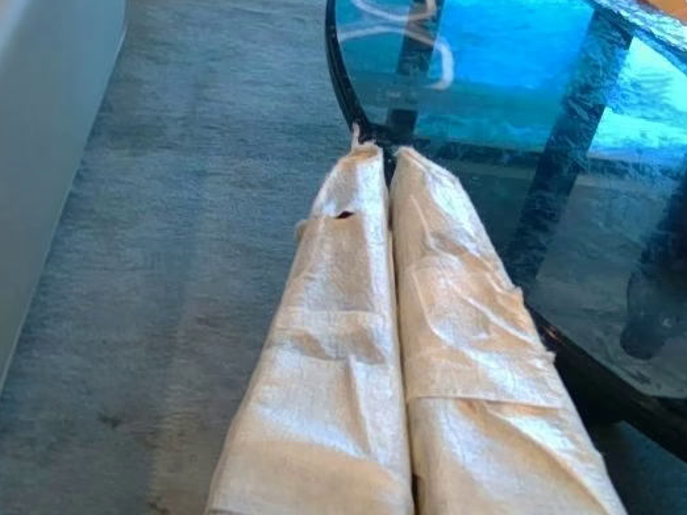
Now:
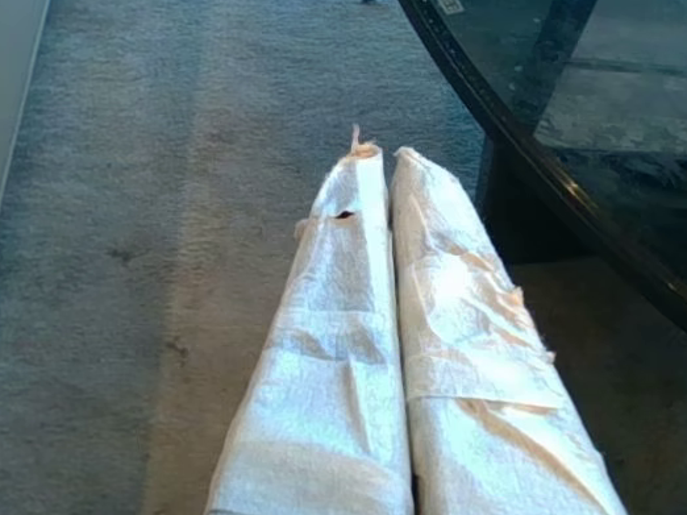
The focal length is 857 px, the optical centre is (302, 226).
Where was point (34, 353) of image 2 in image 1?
[21, 509]
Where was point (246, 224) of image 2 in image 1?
[228, 397]
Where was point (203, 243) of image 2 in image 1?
[187, 412]
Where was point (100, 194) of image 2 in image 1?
[95, 366]
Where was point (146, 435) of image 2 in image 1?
out of view
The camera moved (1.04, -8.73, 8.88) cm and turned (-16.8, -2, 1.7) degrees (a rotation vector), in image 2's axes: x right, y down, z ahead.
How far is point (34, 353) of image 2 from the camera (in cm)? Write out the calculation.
In image 1: (21, 509)
Lens distortion: small
Without the rotation = (21, 509) rotated by (16.8, 2, -1.7) degrees = (72, 254)
Parallax in y = 254 - 353 = -99 px
Pixels from centre = 254 - 226 = 28 px
Depth = (focal length * move down - pixels from centre * move ahead) / parallax = (857 * (-8.73) - 28 * 8.88) / (-99) = (-7481.61 - 248.64) / (-99) = -7730.25 / (-99) = 78.1 cm
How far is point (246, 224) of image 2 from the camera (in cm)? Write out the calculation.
In image 1: (228, 397)
Lens distortion: small
Without the rotation = (228, 397) rotated by (16.8, 2, -1.7) degrees = (260, 145)
Parallax in y = 145 - 224 = -79 px
Pixels from centre = 145 - 226 = -81 px
Depth = (focal length * move down - pixels from centre * move ahead) / parallax = (857 * (-8.73) - (-81) * 8.88) / (-79) = (-7481.61 - (-719.28)) / (-79) = -6762.33 / (-79) = 85.6 cm
